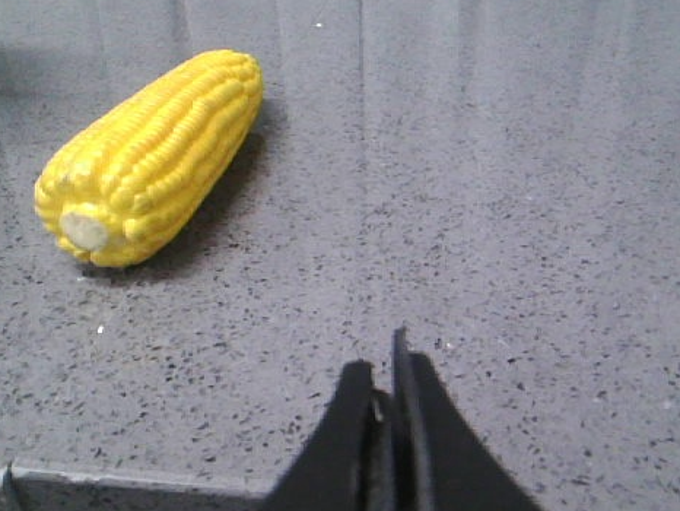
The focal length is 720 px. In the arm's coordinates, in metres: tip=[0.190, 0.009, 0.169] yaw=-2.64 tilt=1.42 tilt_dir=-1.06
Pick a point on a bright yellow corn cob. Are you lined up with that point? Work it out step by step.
Bright yellow corn cob: pixel (153, 161)
Going straight down, the gripper lands: below the image
Gap right in the image ≈ -0.085 m
Gap up in the image ≈ 0.150 m
Image right, in the arm's axes = (cos(yaw), sin(yaw)) = (cos(-2.64), sin(-2.64)) = (-0.877, -0.481)
Image up, in the arm's axes = (-sin(yaw), cos(yaw)) = (0.481, -0.877)
Move = gap right × image right + gap up × image up = -0.085 × (-0.877, -0.481) + 0.150 × (0.481, -0.877) = (0.147, -0.091) m
New position = tip + move = (0.190, 0.009) + (0.147, -0.091) = (0.337, -0.082) m
Length of the move = √(0.147² + (-0.091)²) = 0.173 m
Lined up (within 0.02 m)? 0.173 ≥ 0.02, so no
